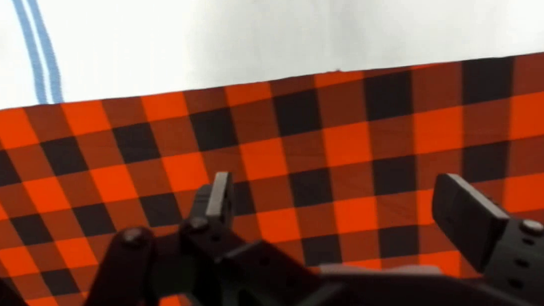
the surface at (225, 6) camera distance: 0.299 metres
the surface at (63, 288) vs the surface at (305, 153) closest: The surface at (305, 153)
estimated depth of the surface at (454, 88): 0.317 metres
